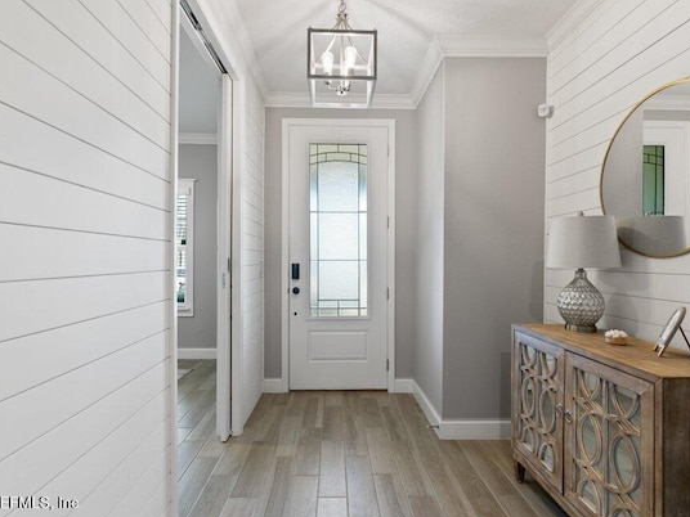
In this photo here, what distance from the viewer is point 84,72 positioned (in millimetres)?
1103

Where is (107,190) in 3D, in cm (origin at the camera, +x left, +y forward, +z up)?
(65, 123, 19)

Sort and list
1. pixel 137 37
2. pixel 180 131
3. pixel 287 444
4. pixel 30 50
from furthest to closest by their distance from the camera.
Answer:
pixel 180 131 → pixel 287 444 → pixel 137 37 → pixel 30 50

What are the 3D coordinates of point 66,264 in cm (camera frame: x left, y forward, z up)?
(65, 104, -1)

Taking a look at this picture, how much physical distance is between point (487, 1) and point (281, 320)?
111 inches

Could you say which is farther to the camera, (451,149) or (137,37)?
(451,149)

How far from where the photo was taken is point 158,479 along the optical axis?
1641mm

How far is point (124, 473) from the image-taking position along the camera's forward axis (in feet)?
4.44

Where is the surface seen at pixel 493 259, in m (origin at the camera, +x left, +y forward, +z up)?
(-0.99, 2.97, 0.00)

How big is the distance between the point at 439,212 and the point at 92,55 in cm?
235

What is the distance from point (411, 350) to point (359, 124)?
207 centimetres

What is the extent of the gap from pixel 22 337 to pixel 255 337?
2.68 meters

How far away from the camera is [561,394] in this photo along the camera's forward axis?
197 centimetres

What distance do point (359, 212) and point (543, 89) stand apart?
1.72 m

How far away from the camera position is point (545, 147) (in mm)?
2951

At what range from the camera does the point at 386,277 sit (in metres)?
3.97

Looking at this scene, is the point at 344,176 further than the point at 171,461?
Yes

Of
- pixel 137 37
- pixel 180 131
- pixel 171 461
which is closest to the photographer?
pixel 137 37

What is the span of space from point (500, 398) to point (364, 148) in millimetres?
2299

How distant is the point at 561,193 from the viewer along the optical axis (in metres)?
2.76

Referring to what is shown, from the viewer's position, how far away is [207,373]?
468 cm

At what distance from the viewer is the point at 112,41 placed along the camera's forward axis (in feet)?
4.07

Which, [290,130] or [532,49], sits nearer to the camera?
[532,49]
